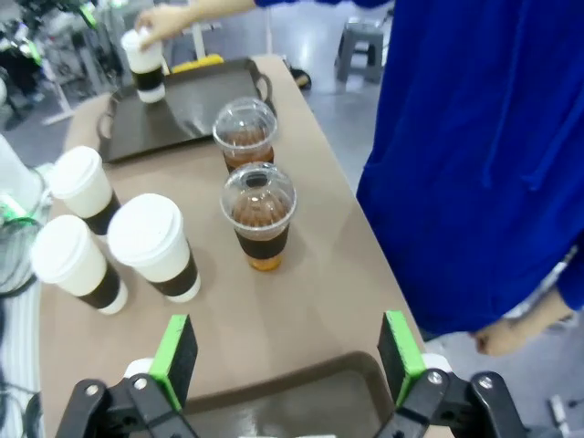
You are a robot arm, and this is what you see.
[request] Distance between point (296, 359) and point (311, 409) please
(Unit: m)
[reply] 0.072 m
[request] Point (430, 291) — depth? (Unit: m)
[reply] 0.518 m
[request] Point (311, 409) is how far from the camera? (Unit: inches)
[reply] 15.1 in
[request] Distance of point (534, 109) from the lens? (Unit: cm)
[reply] 23.9 cm
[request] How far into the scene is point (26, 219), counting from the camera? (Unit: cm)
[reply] 68.1 cm
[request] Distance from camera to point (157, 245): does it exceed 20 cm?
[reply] yes
